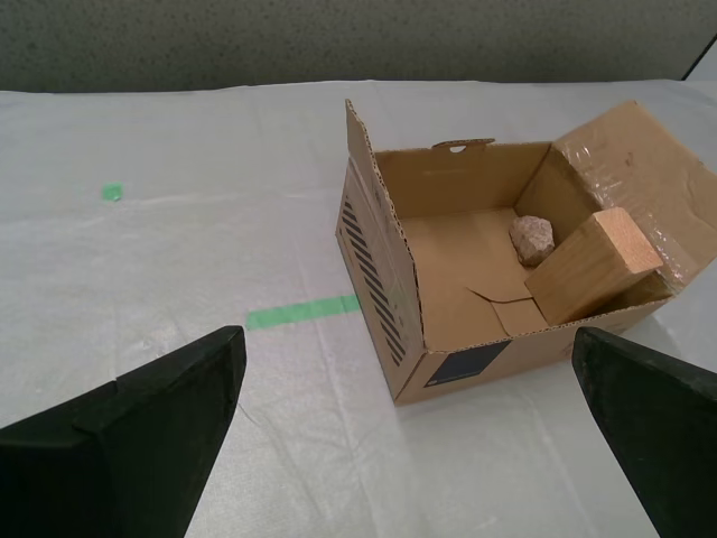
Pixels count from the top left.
**I'm trying to figure out if the wooden block near <593, 266> or the rock near <534, 238> is closer to the camera. Which?**
wooden block

**i need the depth for the surface at <159, 216>
Report lengths in cm. Digits only.**
41.7

**Checking: how far is the surface at <216, 235> from my camera right now in cm? Digits only.**
41.4

**Could you tell me how far apart the rock near <534, 238> and the wooden block near <593, 266> really are in cm? Digits only.**
8.5

**Give me the difference in range between the surface at <329, 261> and the surface at <301, 376>, the first being farther. Report lengths in cm. Digits only.**
6.9

